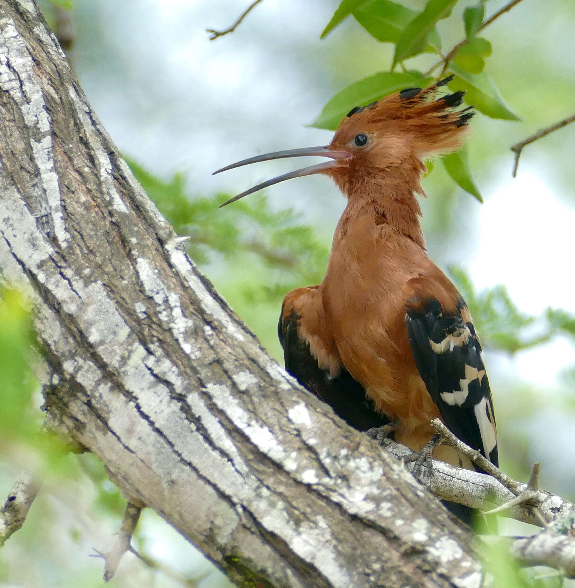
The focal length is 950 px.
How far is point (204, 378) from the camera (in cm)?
26.8
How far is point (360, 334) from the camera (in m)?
0.352
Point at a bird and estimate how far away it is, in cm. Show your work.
Position in the image: (390, 287)
Endpoints: (369, 107), (454, 513)
Apparent size = sqrt((454 - 369)^2 + (513 - 107)^2) = 415 px
Physical size ≈ 16.0 cm
Depth = focal length * physical size / apparent size = 950 * 16.0 / 415 = 36.6 cm
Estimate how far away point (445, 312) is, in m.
0.352
